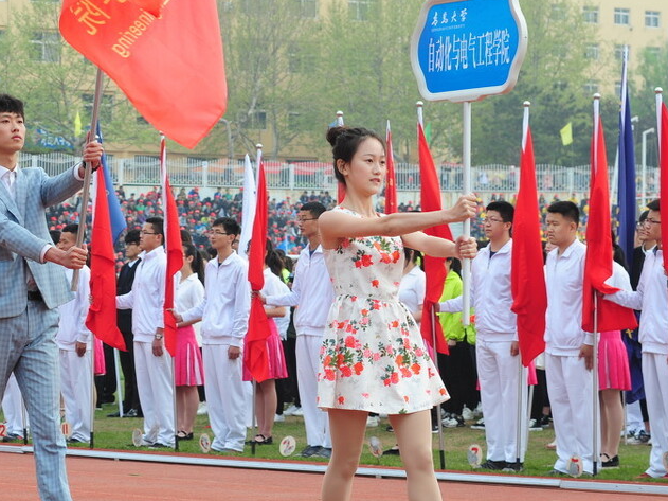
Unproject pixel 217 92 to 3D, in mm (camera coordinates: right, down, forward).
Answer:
(-542, -735, 7500)

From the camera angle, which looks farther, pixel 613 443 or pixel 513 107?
pixel 513 107

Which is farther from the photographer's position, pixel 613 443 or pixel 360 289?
pixel 613 443

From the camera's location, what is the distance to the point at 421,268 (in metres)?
14.3

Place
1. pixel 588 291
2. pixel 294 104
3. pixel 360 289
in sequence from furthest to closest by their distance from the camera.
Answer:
pixel 294 104, pixel 588 291, pixel 360 289

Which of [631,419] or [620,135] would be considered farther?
[631,419]

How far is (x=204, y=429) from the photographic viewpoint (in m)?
17.3

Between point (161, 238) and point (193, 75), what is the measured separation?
326 inches

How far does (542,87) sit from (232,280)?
166 ft

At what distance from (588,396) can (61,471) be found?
5646mm

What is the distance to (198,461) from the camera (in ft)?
42.7

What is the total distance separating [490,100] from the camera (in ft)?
207

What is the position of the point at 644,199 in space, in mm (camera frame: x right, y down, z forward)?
(10331, -1694, 53189)

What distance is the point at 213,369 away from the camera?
14.9 meters

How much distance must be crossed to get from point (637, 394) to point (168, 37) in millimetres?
9352

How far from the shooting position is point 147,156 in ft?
178

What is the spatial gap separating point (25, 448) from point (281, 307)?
2.57 meters

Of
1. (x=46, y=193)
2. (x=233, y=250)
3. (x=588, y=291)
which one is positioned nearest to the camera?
(x=46, y=193)

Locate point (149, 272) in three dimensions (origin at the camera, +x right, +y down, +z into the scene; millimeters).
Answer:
(-1744, 211, 15235)

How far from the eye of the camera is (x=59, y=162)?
50.7 meters

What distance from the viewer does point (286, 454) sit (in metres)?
13.2

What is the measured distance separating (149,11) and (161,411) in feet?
25.9

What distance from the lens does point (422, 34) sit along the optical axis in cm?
1347
